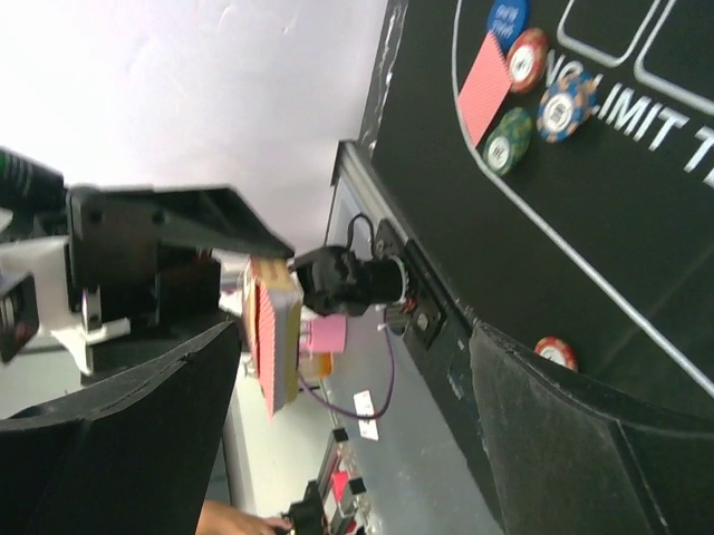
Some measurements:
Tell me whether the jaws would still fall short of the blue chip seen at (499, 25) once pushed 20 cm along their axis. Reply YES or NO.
YES.
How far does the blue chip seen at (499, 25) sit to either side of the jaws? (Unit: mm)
128 mm to the right.
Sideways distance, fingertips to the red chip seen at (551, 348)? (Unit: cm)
15.8 cm to the right.
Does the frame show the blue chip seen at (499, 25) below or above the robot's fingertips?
Above.
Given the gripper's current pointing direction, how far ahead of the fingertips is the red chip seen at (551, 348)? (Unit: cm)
About 10.0 cm.
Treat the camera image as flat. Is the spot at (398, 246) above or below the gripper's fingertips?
Above.
